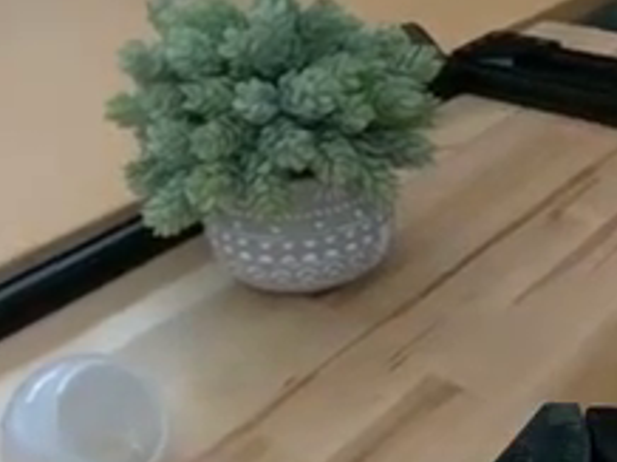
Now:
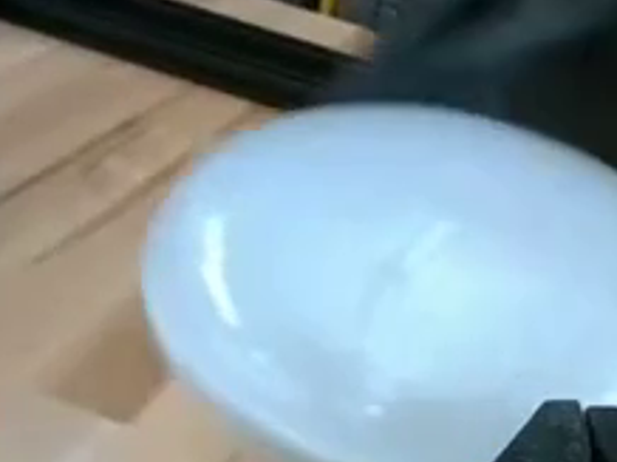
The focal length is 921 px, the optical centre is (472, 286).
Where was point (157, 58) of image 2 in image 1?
[602, 112]
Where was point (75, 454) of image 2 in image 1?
out of view
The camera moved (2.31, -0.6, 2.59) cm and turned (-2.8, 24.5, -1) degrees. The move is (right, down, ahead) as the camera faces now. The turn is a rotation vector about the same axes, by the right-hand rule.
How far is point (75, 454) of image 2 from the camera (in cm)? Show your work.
Same point in image 1: out of view, so can't triangulate
Depth by eye ≈ 30.5 cm
